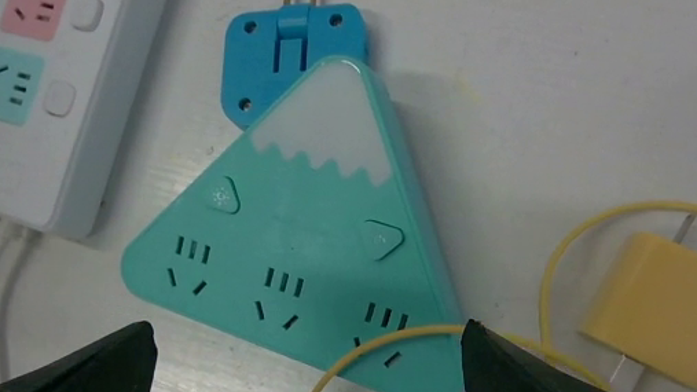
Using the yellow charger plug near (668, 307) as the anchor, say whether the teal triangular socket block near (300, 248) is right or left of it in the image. Left
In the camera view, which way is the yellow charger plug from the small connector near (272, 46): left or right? Right
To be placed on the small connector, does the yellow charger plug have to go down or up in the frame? Up
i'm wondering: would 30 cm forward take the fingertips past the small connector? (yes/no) Yes
